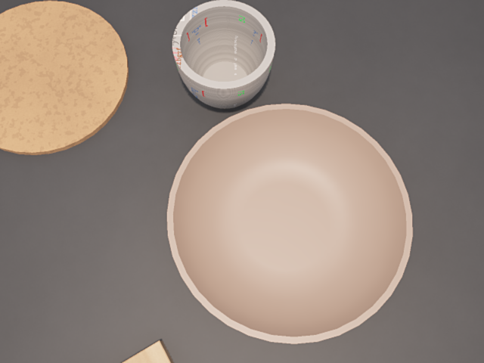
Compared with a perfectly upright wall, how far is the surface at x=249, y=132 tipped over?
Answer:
36 degrees
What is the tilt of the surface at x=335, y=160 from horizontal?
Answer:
39 degrees
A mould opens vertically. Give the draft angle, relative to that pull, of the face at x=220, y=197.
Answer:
62 degrees
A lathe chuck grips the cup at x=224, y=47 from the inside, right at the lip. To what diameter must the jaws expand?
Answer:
0.05 metres
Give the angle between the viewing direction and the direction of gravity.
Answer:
18 degrees
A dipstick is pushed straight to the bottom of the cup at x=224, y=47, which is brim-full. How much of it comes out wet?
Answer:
0.04 metres
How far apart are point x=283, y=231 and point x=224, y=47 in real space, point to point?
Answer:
0.12 metres
